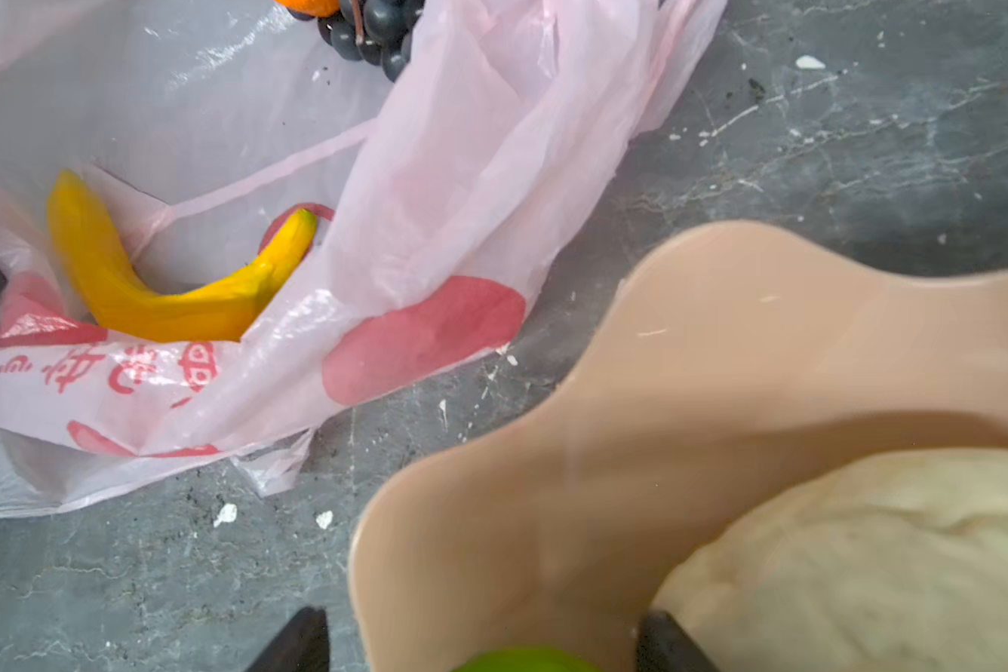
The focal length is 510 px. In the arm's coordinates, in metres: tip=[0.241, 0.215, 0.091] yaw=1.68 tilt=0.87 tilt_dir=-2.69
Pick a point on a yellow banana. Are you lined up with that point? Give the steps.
Yellow banana: at (158, 299)
Going straight down, the gripper lands at: (568, 588)
Offset right in the image ≈ -0.185 m
Offset up in the image ≈ 0.116 m
Image right, in the arm's axes = (cos(yaw), sin(yaw)) = (cos(1.68), sin(1.68)) = (-0.109, 0.994)
Image up, in the arm's axes = (-sin(yaw), cos(yaw)) = (-0.994, -0.109)
Move = offset right × image right + offset up × image up = -0.185 × (-0.109, 0.994) + 0.116 × (-0.994, -0.109) = (-0.095, -0.197) m
Goal = tip + move = (0.241, 0.215) + (-0.095, -0.197) = (0.146, 0.018) m
Distance to move = √((-0.095)² + (-0.197)²) = 0.219 m
Lined up (within 0.02 m)? 0.219 ≥ 0.02, so no
